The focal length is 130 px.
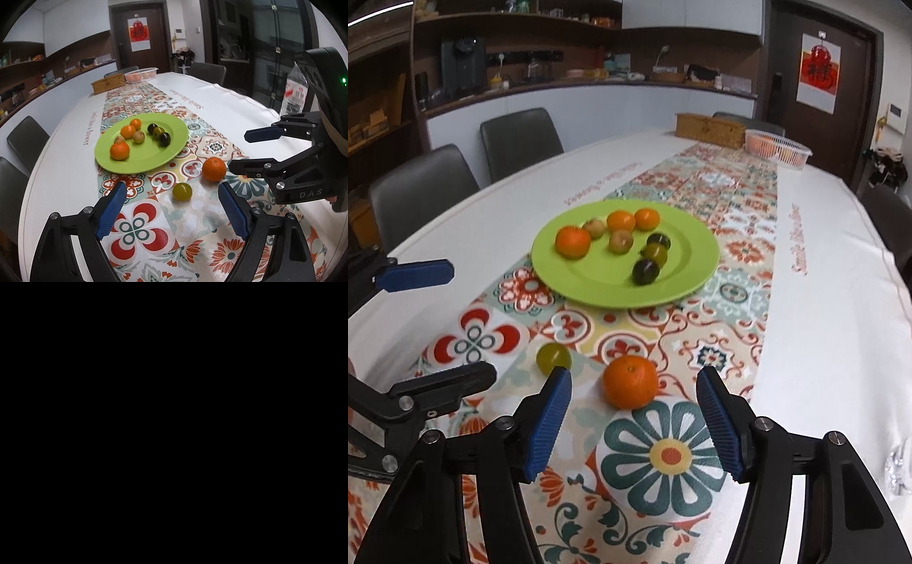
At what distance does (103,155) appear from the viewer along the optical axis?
25.9cm

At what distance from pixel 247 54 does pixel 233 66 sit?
117.3 centimetres

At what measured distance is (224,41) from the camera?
1938 mm

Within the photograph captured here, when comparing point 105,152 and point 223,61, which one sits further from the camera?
point 223,61

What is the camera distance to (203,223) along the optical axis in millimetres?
156

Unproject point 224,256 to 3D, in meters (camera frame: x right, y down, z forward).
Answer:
(0.064, 0.136, 0.115)

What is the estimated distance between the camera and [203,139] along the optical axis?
29.4 cm

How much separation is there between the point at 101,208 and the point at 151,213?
11.8 cm

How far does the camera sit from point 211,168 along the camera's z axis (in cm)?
19.3

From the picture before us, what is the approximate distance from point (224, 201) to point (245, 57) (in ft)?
11.321

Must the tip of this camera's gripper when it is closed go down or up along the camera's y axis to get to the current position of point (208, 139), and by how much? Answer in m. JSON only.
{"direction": "up", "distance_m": 0.052}

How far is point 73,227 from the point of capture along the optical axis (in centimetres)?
5.4

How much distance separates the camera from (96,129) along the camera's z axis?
0.392 meters

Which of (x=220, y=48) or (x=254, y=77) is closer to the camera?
(x=254, y=77)

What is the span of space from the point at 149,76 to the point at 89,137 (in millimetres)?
740

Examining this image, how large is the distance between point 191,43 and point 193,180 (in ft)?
7.772

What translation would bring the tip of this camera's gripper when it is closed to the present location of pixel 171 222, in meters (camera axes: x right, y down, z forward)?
(-0.001, 0.068, 0.033)

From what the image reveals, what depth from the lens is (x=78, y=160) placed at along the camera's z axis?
11.04 inches

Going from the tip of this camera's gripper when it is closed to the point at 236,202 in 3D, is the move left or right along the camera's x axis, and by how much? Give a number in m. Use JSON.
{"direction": "right", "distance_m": 0.044}

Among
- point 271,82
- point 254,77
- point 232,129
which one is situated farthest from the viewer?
point 254,77

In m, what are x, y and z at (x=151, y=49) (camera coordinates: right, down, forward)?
(-0.371, -1.741, 1.877)

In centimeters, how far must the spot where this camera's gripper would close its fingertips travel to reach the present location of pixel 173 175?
9.7

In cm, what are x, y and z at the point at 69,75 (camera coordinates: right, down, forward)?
(-150.4, -105.2, 131.2)

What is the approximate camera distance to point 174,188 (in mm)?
185

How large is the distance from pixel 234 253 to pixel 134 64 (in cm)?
252.1

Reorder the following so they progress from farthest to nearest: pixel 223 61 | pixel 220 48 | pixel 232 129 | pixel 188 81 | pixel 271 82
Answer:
pixel 223 61 → pixel 220 48 → pixel 271 82 → pixel 188 81 → pixel 232 129

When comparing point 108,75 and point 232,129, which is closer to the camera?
point 232,129
